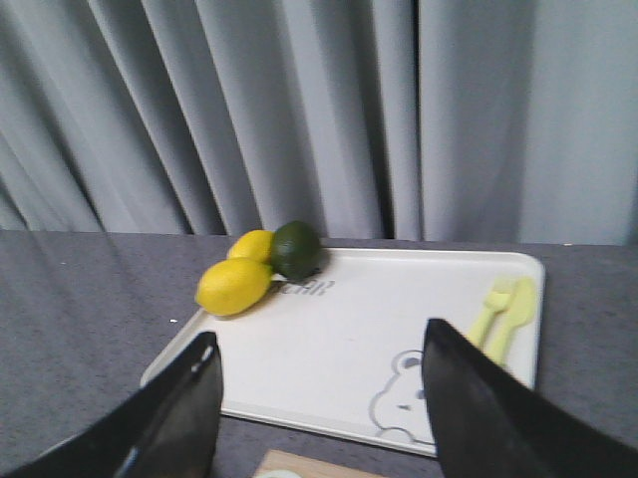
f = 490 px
Along the line the hand is pointing, how far ahead of the fingertips does the tray at pixel x=339, y=349 lie, in cm? No need to be exact.
=> About 33 cm along the axis.
Would you say the tray at pixel x=339, y=349 is left or right of the gripper?
=> It's right for the tray at pixel x=339, y=349.
